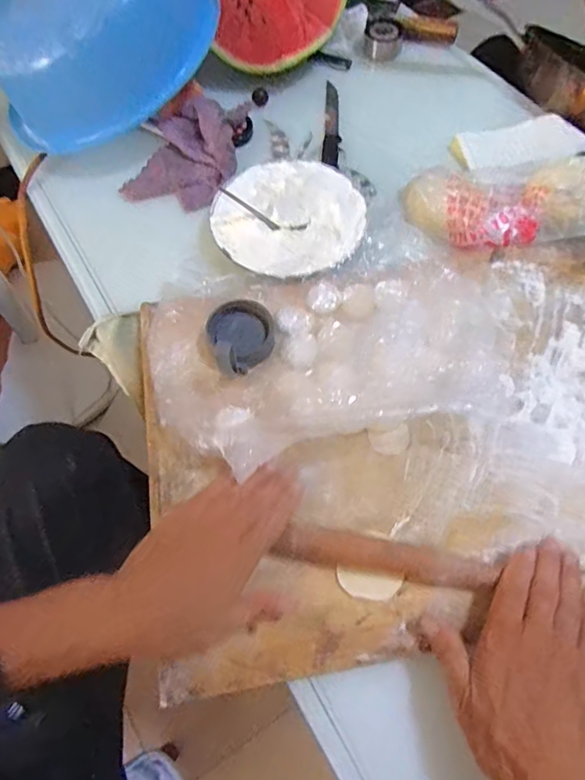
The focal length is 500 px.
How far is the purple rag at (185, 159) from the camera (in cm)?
70.2
